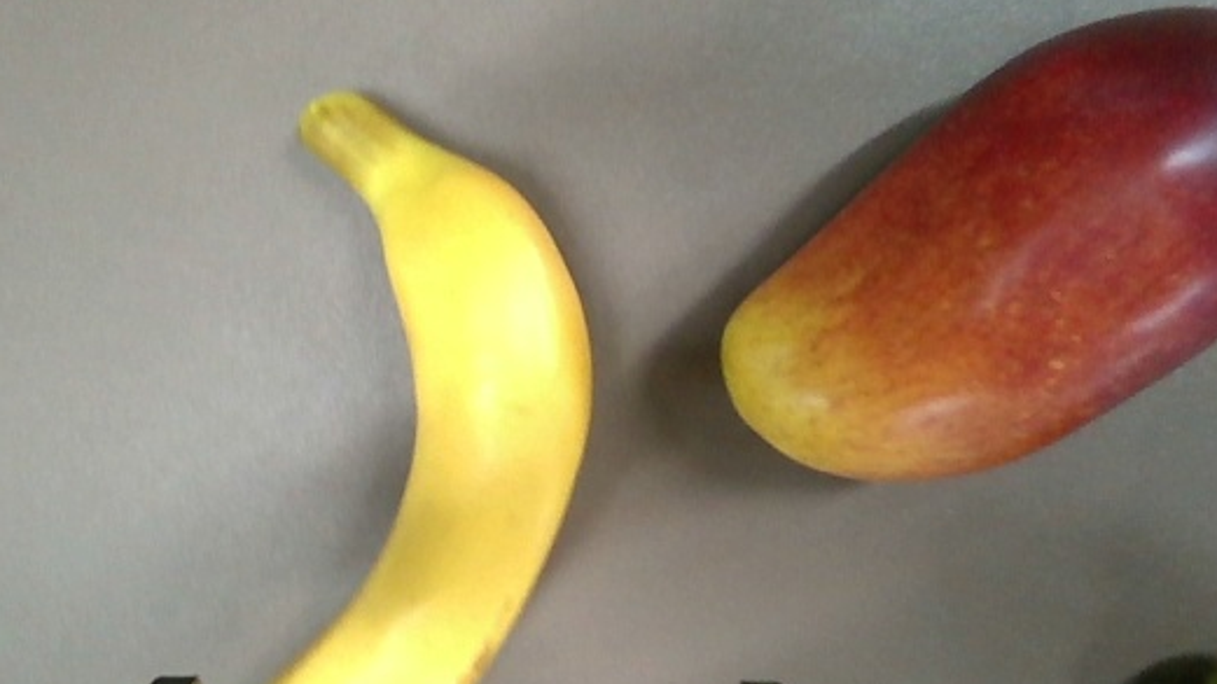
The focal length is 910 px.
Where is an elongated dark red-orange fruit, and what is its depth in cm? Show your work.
Pixel: (1033, 250)
Endpoints: (940, 122), (1123, 401)
Span in the image = sqrt((1123 - 940)^2 + (401 - 122)^2) = 334 px
Real span ≈ 6.1 cm
Distance from the camera = focal length * real span / span in the image = 910 * 6.1 / 334 = 16.6 cm
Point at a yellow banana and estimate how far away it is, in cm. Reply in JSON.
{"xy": [475, 493], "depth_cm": 18.6}
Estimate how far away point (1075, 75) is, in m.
0.156
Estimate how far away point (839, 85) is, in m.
0.202
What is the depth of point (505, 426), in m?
0.185
